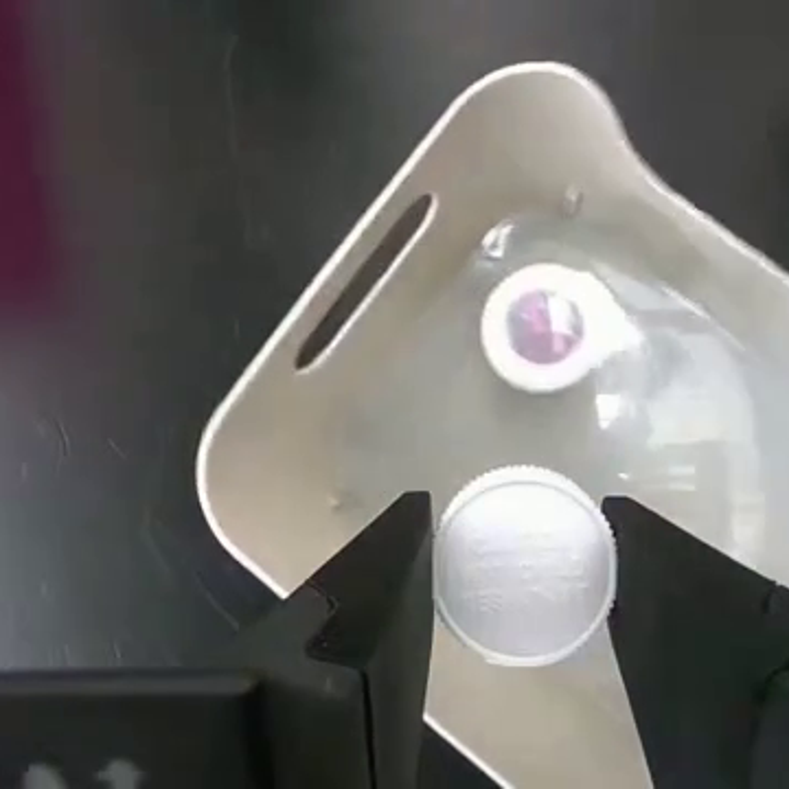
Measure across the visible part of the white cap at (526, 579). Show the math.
Physical span ≈ 2.7 cm
Endpoints: (526, 467), (526, 665)
Span in pixels = 665 − 467 = 198 px
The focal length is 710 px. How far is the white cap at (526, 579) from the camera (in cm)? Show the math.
Depth = focal length × physical span ÷ span in pixels = 710 × 2.7 ÷ 198 = 9.7 cm
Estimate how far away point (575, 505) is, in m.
0.099
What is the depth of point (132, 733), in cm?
3.5
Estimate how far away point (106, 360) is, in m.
0.259
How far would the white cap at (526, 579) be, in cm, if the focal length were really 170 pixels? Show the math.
Depth = focal length × physical span ÷ span in pixels = 170 × 2.7 ÷ 198 = 2.3 cm
